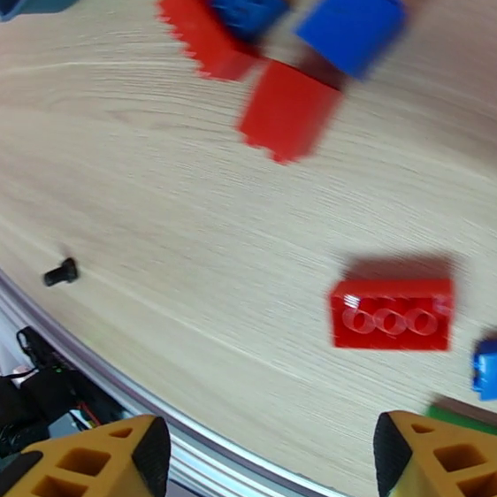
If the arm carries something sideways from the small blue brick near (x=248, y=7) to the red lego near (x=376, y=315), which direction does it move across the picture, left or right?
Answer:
right
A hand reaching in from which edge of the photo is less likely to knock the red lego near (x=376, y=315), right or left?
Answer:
left
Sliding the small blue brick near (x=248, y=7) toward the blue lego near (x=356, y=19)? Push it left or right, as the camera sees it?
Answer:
right
